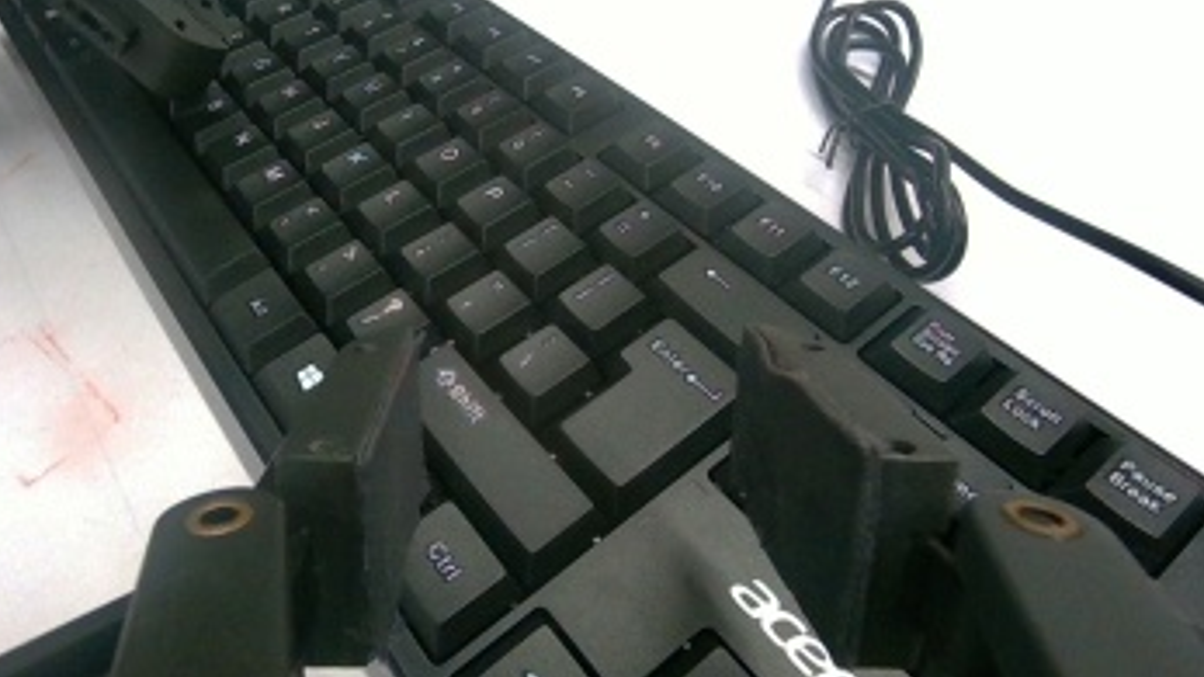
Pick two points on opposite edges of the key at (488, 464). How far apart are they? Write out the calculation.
True size ≈ 1.7 cm
Opposite edges: (456, 491), (530, 432)
Size in pixels = √((530 − 456)² + (491 − 432)²) = 95 px
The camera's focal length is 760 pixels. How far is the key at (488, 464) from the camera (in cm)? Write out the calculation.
Distance from the camera = focal length × true size / size in pixels = 760 × 1.7 / 95 = 13.6 cm
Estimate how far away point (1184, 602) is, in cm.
11.6
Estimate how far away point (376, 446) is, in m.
0.076
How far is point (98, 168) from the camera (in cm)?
20.4
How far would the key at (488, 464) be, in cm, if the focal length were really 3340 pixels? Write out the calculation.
Distance from the camera = focal length × true size / size in pixels = 3340 × 1.7 / 95 = 59.8 cm
